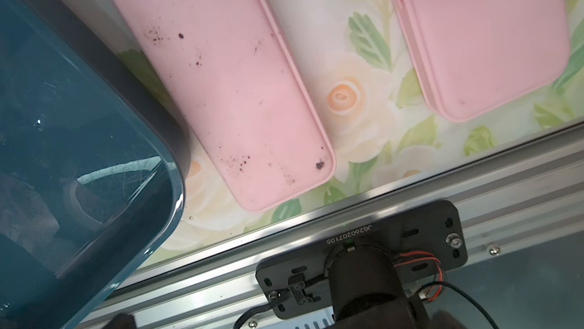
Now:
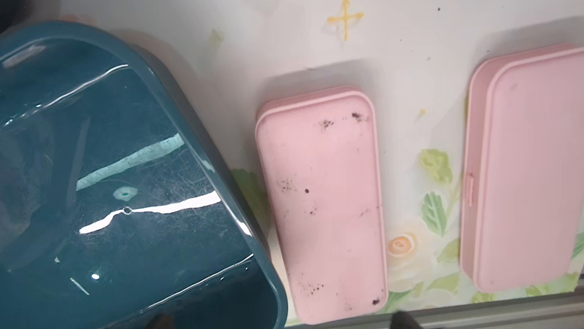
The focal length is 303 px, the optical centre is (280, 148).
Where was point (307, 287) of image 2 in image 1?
[232, 163]
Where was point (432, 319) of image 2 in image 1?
[422, 191]
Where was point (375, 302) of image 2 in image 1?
[319, 166]
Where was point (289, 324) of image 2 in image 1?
[256, 232]
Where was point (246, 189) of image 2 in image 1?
[144, 72]
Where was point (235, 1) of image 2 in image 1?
out of view
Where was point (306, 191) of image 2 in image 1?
[181, 37]
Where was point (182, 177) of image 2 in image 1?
[76, 77]
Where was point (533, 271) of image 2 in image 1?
[519, 72]
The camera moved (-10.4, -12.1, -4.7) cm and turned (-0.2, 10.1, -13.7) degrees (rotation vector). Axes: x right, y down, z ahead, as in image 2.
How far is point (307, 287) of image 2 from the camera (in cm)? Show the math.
In image 1: (232, 163)
Lens distortion: small, but non-square pixels can throw off triangulation
Depth by eye ~ 27.1 cm
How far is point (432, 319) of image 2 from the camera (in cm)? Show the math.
In image 1: (422, 191)
Lens distortion: small, but non-square pixels can throw off triangulation
Depth by eye ~ 35.2 cm
